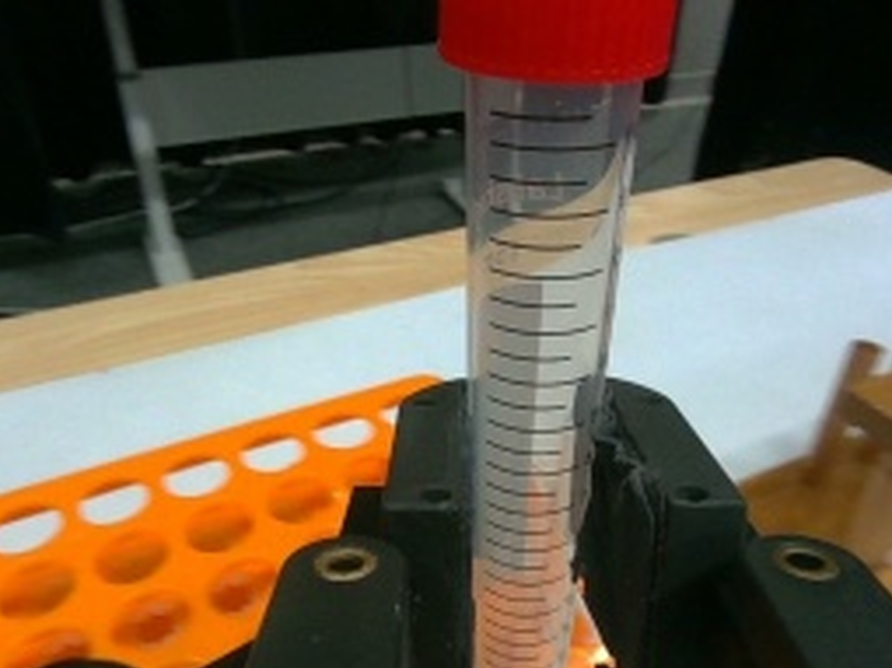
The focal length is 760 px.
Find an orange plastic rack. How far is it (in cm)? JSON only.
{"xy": [110, 564], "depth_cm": 19.2}
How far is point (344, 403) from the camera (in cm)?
24.3
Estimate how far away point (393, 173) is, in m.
2.087
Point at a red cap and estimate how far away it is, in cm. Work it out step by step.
Pixel: (512, 40)
Endpoints: (442, 41), (669, 41)
Apparent size = 669 - 442 = 227 px
True size ≈ 1.9 cm
Depth = focal length × true size / apparent size = 760 × 1.9 / 227 = 6.4 cm
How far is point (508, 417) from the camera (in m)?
0.079
